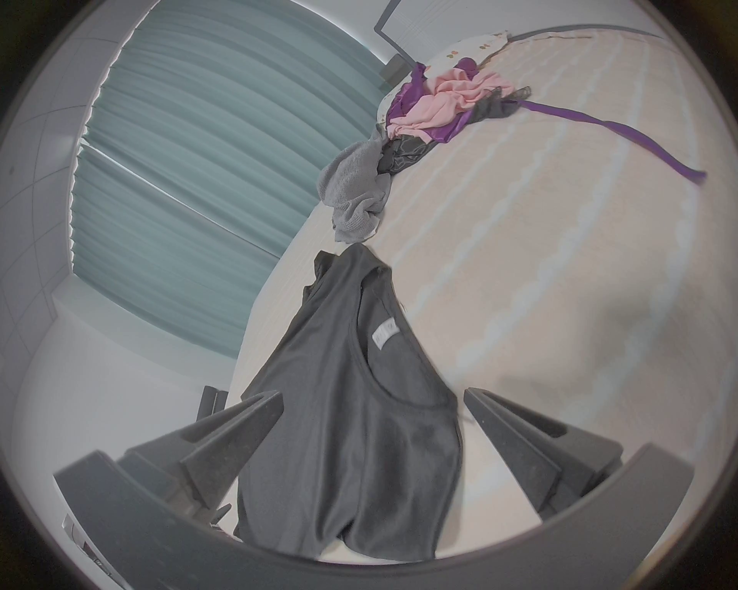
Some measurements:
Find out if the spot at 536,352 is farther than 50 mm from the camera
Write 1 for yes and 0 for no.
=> 1
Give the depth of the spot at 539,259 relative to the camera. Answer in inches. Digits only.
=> 4.6
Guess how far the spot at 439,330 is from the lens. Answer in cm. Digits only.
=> 16.3
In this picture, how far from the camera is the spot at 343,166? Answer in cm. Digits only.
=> 34.7
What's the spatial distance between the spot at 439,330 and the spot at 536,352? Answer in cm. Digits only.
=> 7.9
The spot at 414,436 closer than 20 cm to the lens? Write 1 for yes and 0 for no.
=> 1
